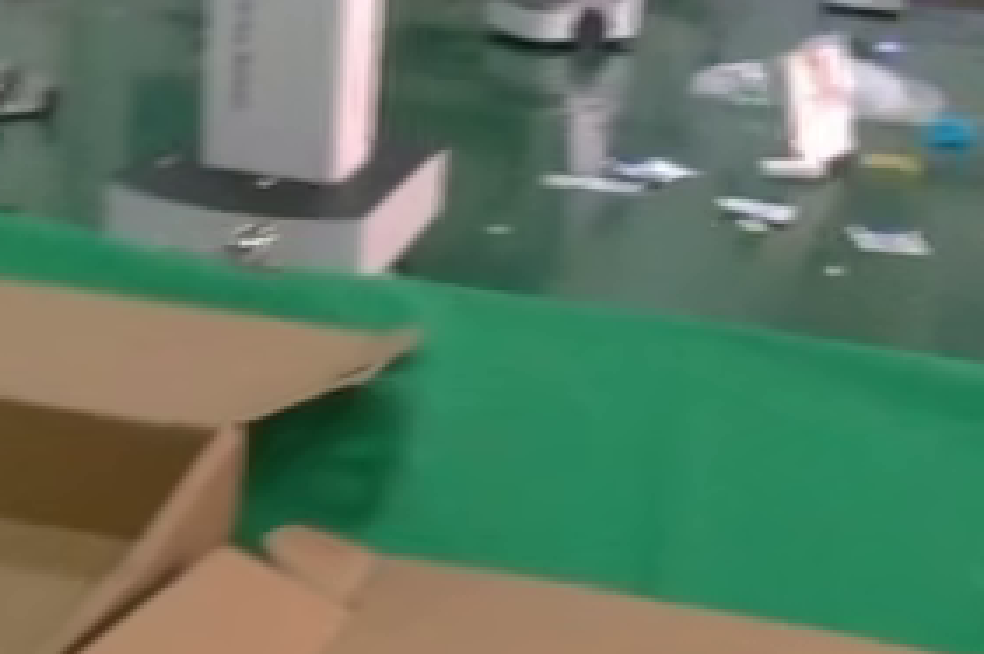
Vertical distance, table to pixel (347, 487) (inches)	0.0
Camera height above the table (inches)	10.8
